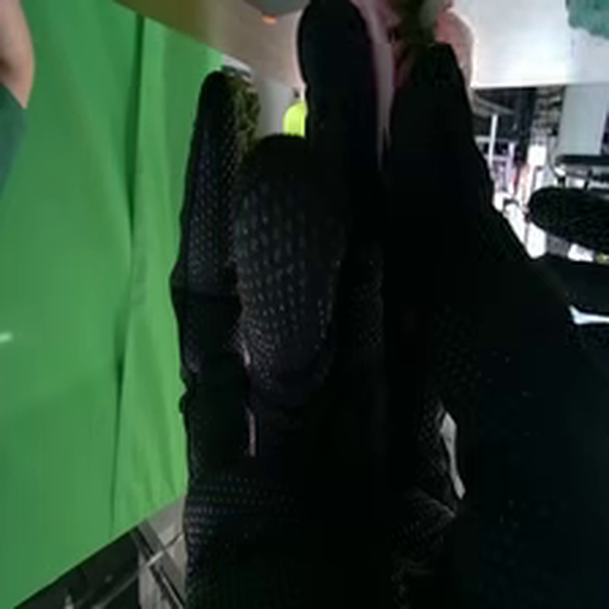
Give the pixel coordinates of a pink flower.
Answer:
(458, 33)

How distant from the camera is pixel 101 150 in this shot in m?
0.975

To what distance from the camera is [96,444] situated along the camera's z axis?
110.5 centimetres

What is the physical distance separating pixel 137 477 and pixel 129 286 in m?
0.459

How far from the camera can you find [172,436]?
4.509 ft

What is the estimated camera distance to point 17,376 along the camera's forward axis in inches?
34.43

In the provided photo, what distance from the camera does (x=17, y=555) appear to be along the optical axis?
0.926 metres

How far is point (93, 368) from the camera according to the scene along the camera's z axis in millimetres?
1062

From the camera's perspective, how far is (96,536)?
1.148m

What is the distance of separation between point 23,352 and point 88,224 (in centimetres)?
27.0

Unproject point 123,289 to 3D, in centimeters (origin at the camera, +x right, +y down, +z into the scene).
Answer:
(-66.7, -2.6, 110.8)

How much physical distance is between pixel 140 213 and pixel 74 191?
0.672 ft

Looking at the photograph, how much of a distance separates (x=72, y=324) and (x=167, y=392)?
1.362 ft

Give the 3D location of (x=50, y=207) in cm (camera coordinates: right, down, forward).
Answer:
(-75.5, -15.6, 89.3)

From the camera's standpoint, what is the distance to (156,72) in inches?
42.10
